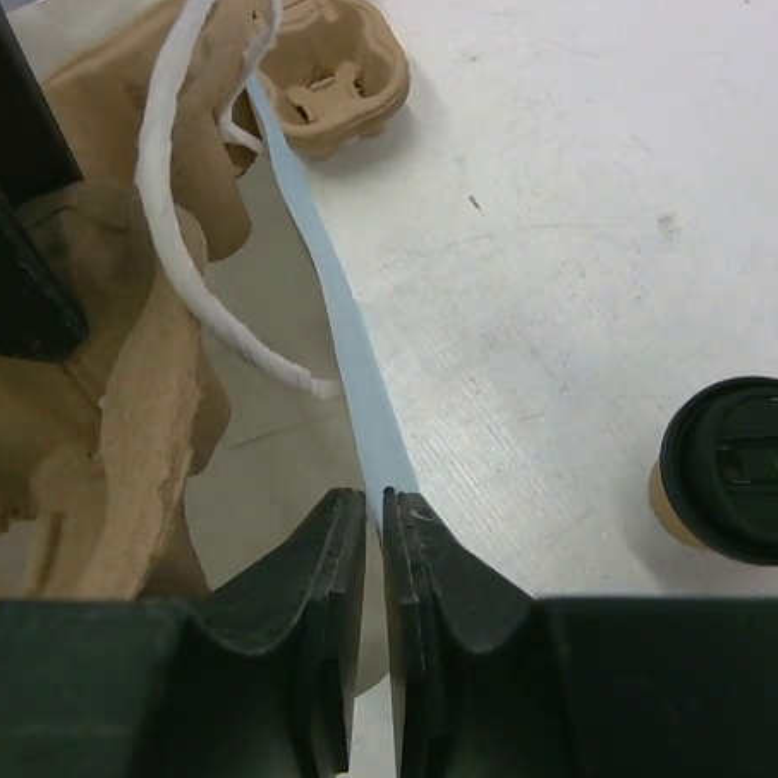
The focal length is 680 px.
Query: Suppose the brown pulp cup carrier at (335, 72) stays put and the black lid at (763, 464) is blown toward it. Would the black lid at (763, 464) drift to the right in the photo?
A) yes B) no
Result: B
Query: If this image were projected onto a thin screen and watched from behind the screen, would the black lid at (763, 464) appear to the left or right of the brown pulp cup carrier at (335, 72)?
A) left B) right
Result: A
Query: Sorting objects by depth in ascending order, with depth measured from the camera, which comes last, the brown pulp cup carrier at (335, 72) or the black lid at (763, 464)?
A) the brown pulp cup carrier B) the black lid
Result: A
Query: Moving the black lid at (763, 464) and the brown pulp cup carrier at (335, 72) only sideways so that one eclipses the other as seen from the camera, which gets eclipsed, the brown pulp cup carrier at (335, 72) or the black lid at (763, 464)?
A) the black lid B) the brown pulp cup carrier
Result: B
